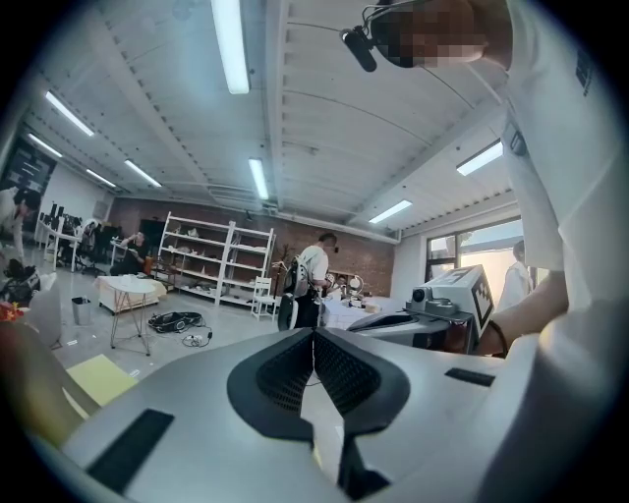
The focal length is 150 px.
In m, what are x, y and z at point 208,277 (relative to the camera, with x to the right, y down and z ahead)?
(-2.593, 0.562, 3.208)

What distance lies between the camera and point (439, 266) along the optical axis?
337.5cm

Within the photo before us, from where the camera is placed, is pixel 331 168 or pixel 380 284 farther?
pixel 380 284

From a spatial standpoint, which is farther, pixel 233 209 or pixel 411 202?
pixel 233 209

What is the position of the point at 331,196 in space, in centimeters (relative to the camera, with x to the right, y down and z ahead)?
(42.0, -138.8, 341.6)

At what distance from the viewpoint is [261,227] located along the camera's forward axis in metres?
4.182

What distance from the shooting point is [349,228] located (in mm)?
4307

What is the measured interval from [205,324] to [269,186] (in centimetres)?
315.9

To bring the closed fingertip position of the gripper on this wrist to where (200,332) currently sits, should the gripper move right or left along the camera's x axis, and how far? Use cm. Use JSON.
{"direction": "left", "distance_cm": 161.0}

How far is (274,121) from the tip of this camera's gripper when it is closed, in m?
2.182

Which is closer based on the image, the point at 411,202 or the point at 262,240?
the point at 411,202

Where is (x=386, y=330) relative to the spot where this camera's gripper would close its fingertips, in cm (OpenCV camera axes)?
(6.9, 2.7, 2.9)

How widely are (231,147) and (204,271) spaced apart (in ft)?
10.052

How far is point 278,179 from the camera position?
268.9 cm

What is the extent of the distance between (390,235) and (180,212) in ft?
22.575

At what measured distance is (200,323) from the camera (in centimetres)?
188.2

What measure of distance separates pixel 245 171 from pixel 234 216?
1668 mm

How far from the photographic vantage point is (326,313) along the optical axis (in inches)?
59.34

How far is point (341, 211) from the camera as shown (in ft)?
13.344

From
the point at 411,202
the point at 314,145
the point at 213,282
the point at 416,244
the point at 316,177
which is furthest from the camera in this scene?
the point at 416,244

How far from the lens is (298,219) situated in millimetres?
4192

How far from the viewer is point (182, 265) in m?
3.107

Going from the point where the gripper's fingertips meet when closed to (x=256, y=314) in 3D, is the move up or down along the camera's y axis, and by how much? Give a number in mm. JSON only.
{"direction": "down", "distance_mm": 1283}

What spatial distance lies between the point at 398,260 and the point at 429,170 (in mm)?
3310

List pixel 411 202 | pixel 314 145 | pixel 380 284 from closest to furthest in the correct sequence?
pixel 314 145 < pixel 411 202 < pixel 380 284

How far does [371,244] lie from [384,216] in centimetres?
184.8

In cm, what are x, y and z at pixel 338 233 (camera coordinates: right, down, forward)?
(76.6, -67.4, 460.1)
